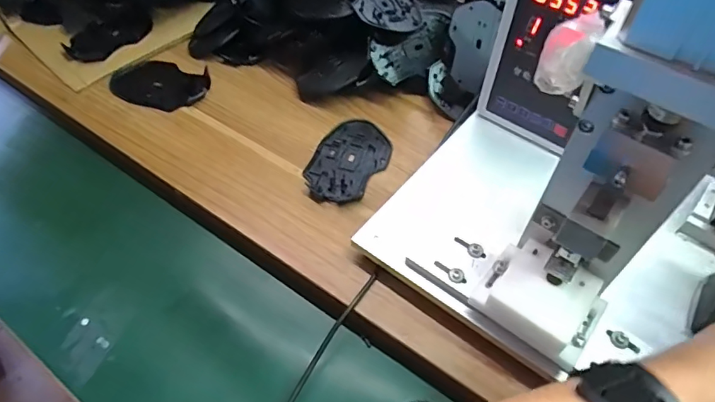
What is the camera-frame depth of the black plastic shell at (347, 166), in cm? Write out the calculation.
Opposite edges: (376, 126), (317, 199)
Real size across the view ≈ 9.7 cm
Apparent size = √((376 − 317)² + (199 − 126)²) = 94 px
Focal length ≈ 480 px
Depth = focal length × real size ÷ apparent size = 480 × 9.7 ÷ 94 = 49.5 cm
